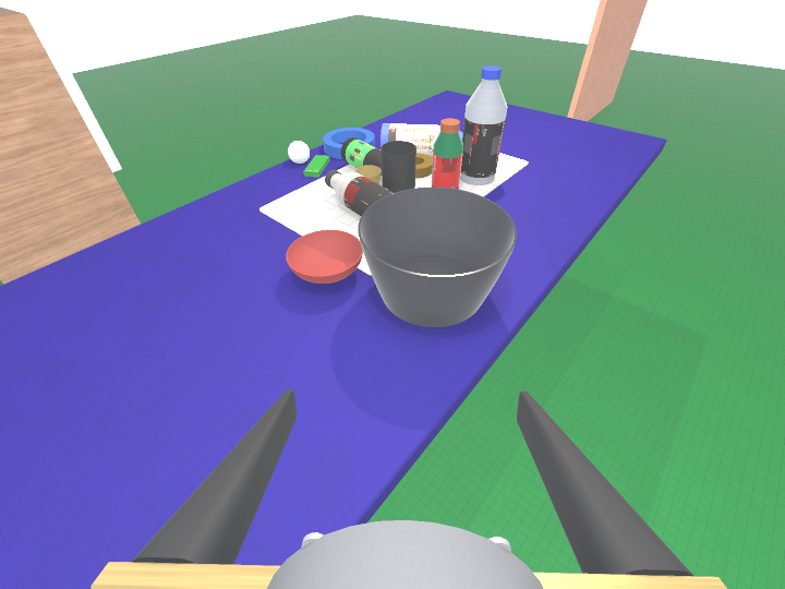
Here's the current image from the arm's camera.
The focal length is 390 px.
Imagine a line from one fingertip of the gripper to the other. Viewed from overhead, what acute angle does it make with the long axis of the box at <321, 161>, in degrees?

81

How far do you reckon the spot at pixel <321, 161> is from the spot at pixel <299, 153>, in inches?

2

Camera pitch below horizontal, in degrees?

44

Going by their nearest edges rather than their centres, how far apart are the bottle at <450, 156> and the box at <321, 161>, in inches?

9

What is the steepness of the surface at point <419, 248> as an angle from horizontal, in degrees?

74

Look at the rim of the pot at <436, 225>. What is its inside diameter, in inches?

7

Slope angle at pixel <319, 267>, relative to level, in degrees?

1

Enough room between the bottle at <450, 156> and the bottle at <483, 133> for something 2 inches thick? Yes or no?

no

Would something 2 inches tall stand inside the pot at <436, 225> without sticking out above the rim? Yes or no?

yes

